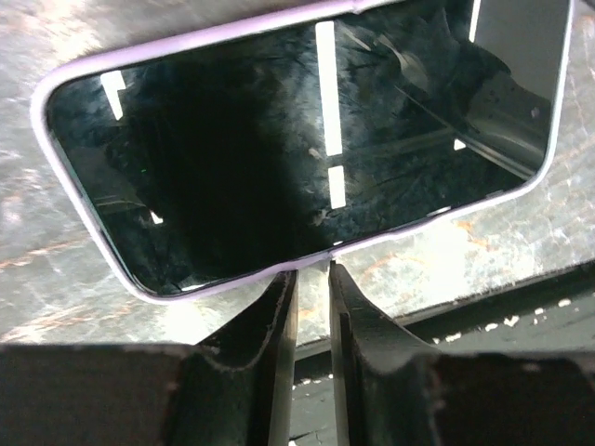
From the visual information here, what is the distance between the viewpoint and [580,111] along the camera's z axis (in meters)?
0.147

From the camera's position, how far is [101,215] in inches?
4.75

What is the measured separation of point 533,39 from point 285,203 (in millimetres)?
96

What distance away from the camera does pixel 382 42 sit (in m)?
0.115

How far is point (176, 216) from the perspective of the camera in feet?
0.415

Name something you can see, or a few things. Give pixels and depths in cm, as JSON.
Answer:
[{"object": "phone", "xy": [308, 139], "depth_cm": 12.4}]

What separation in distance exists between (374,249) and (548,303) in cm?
11.3

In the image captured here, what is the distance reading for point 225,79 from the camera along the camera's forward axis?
0.110m

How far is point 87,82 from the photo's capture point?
0.104 meters

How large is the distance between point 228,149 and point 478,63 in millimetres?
83

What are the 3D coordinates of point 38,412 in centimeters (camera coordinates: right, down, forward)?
(-2.0, 1.4, 3.1)

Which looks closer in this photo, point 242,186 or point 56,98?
point 56,98

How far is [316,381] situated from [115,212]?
11.7cm

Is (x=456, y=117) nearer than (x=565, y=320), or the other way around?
(x=456, y=117)

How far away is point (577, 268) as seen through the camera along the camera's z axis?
7.61 inches

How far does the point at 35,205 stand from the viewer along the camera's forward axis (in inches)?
4.69

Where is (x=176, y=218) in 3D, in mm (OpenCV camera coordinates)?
(-38, -1, 127)

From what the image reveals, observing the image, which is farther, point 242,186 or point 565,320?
point 565,320
